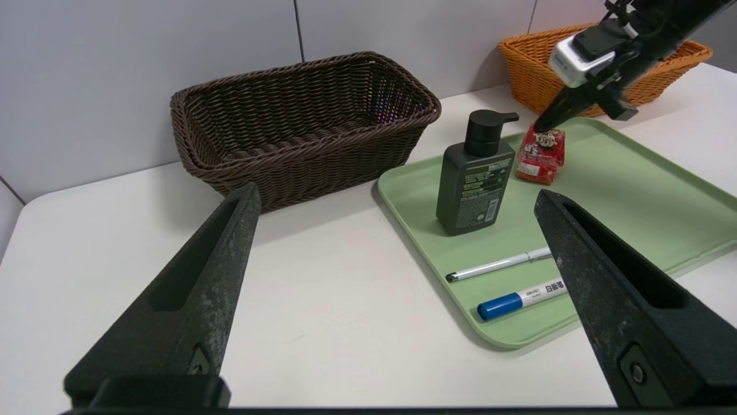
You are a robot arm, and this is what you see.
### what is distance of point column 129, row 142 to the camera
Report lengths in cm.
49.2 centimeters.

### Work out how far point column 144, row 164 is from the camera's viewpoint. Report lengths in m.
0.520 meters.

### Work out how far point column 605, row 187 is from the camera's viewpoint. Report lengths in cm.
46.7 centimeters.

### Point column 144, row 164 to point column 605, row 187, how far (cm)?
62.0 centimeters.

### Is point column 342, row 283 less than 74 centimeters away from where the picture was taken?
Yes.

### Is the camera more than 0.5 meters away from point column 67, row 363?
No.

